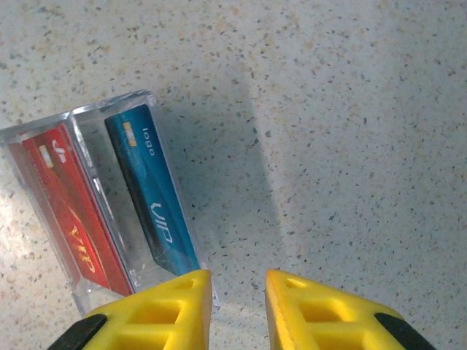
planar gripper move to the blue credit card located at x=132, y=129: Left 4.5 cm; up 3.7 cm.
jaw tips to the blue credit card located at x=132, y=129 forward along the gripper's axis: 5.1 cm.
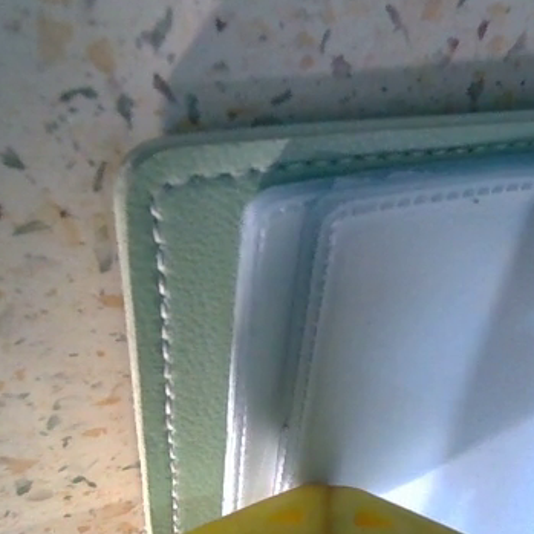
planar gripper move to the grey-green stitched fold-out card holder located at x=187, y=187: Left 1.3 cm; up 5.7 cm.
